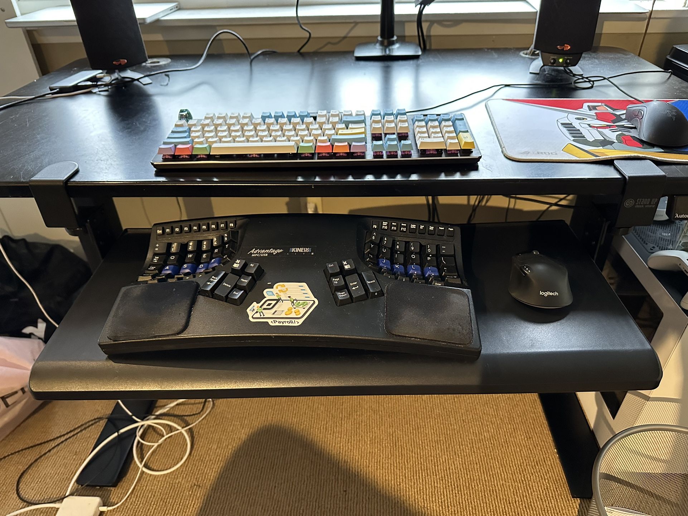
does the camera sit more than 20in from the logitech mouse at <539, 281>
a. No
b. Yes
b
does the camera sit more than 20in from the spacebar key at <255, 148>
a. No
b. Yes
b
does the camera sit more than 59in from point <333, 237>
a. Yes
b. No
b
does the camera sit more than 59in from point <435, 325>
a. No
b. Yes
a
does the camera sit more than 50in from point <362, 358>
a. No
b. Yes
a
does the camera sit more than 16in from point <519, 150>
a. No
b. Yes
b
